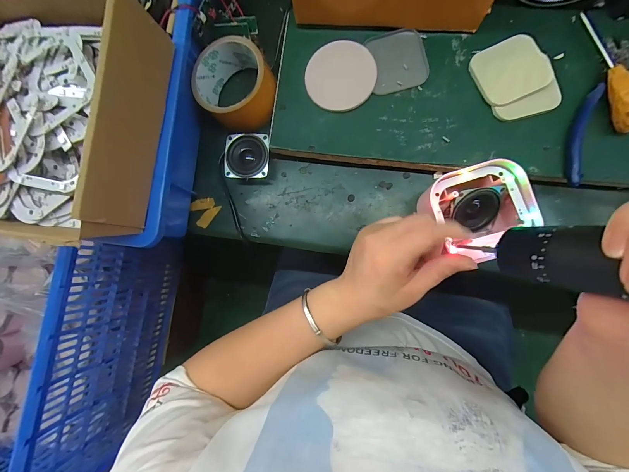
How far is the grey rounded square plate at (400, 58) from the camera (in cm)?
30.9
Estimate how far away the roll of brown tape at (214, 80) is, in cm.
32.9
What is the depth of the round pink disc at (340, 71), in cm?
31.5
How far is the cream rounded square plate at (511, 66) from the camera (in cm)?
29.4
